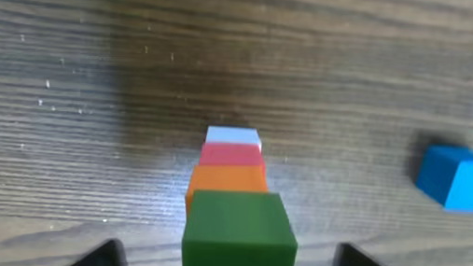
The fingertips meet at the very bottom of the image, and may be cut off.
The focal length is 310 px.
How far to the side of the end effector does the blue cube seen at (463, 176) lie?
A: right: 113 mm
B: left: 113 mm

A

gripper to the orange cube seen at (214, 178) move?? left right up down fwd back
A: left: 5 mm, up: 22 mm and forward: 13 mm
B: left: 5 mm, down: 22 mm and forward: 13 mm

A

On the wrist camera, does the arm need to shift up or down to be pointed dead at the green cube seen at (239, 241)?
A: up
B: down

A

Please report the distance between the lens and the green cube seen at (239, 241).
A: 42 mm
B: 27 mm
C: 68 mm

C

